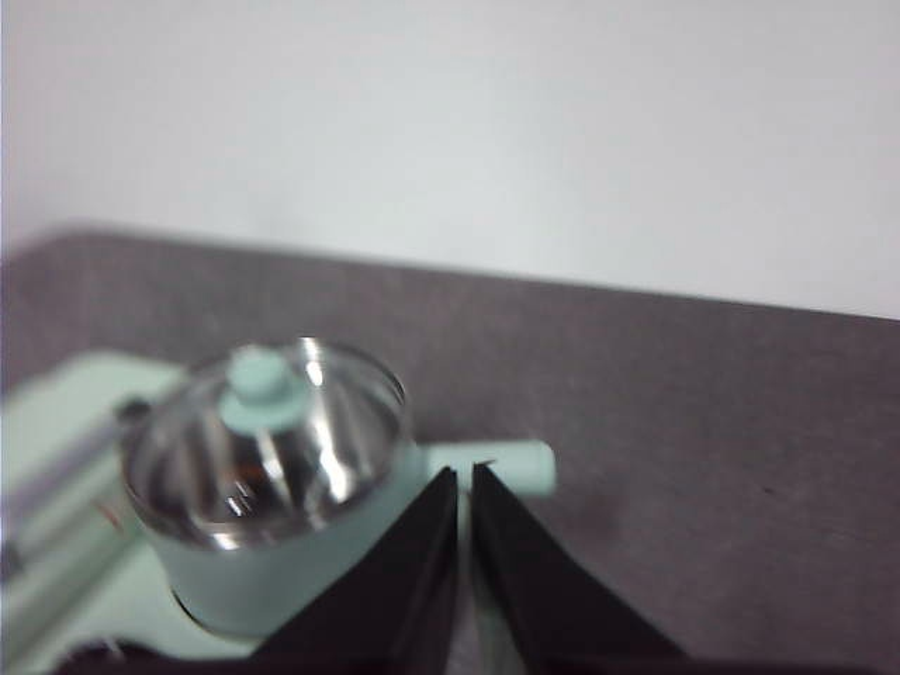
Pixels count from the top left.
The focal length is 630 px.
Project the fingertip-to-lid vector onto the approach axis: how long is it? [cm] 23.7
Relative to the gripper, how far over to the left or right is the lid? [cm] left: 15.0
